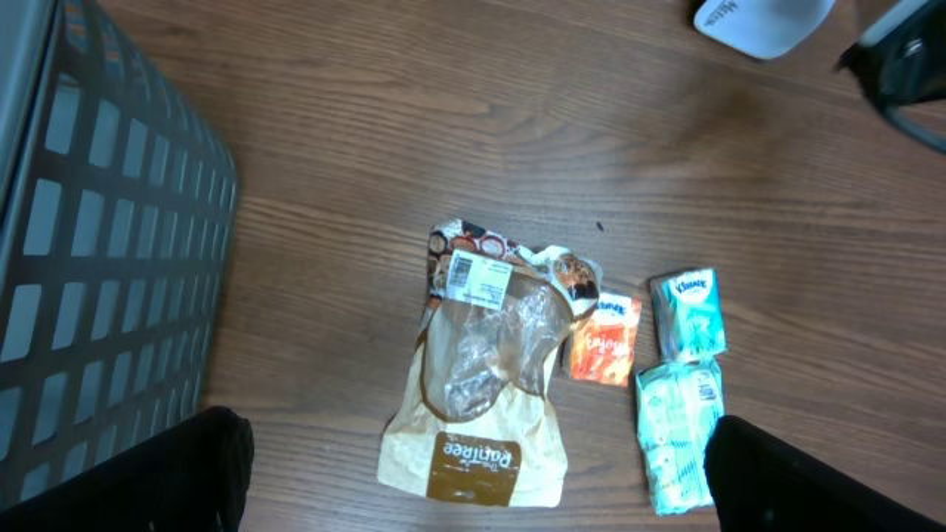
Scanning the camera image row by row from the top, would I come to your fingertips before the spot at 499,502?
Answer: Yes.
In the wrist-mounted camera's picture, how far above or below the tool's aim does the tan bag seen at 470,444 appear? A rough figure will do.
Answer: The tan bag is 22 cm down.
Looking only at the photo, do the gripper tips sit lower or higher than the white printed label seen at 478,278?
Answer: The gripper tips are lower in the photo.
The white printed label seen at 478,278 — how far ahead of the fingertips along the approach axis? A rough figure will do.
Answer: Around 26 cm to go.
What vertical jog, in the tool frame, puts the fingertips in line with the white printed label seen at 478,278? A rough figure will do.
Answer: The gripper should go 10 cm down.
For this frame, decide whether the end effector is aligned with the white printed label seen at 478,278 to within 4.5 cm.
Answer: No.
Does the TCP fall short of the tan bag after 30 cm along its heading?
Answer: No.
